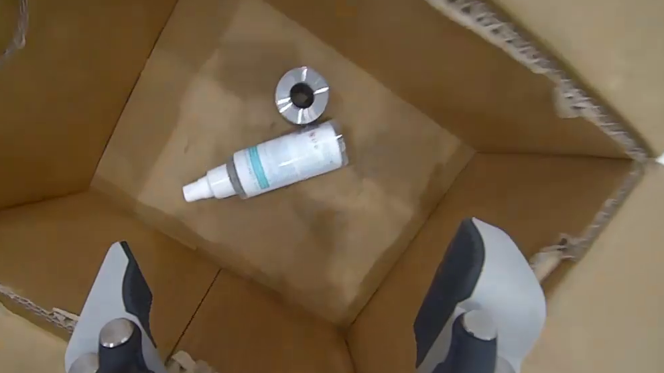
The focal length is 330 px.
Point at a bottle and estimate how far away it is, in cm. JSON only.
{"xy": [312, 151], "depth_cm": 26.1}
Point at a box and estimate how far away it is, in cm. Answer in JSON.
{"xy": [101, 24], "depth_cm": 20.3}
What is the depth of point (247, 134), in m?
0.288
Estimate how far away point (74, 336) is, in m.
0.087
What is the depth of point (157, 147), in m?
0.286
